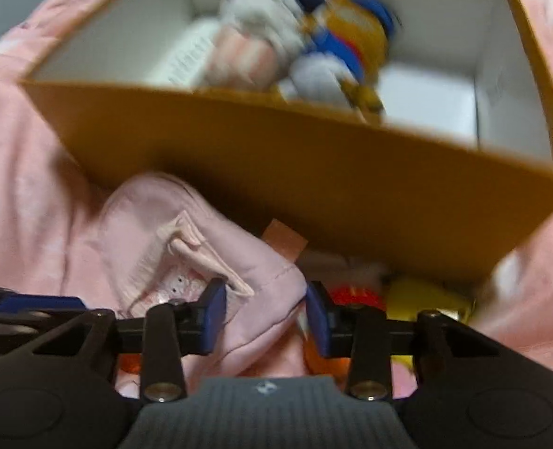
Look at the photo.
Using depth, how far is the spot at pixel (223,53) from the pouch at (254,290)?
189 millimeters
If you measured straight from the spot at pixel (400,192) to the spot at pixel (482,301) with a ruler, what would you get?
Approximately 102 millimeters.
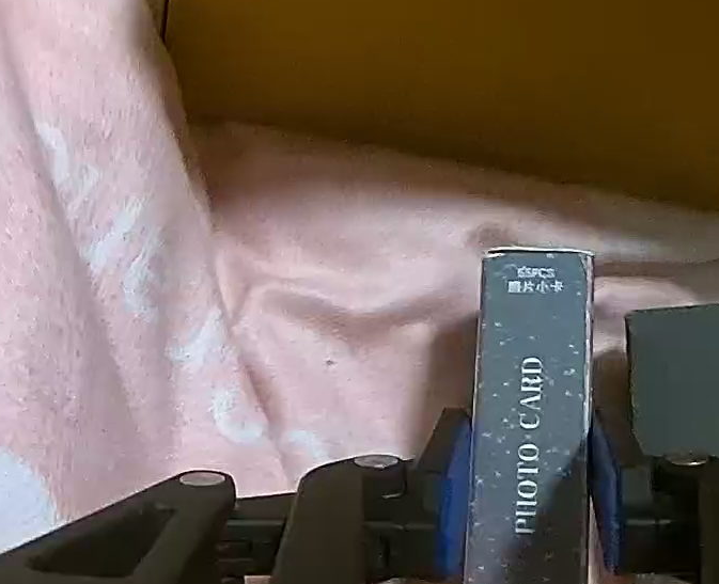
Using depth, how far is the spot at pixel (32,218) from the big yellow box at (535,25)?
108 millimeters
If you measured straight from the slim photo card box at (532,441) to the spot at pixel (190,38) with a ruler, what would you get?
Approximately 113 millimeters.
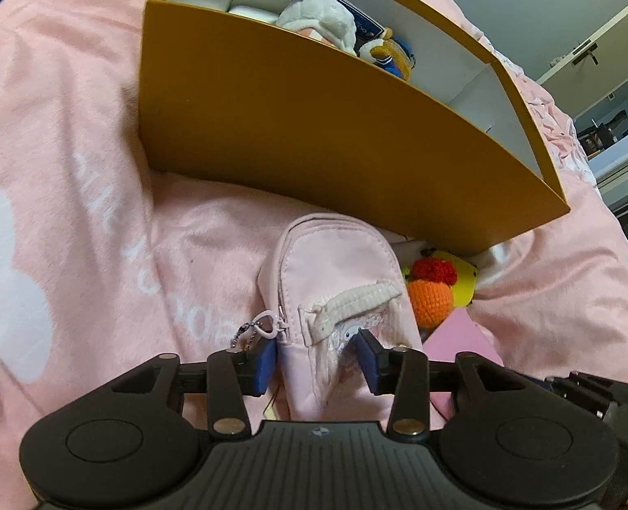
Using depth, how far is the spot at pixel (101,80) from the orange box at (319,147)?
130 millimeters
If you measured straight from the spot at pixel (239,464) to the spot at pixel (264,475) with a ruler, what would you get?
Approximately 6 millimeters.
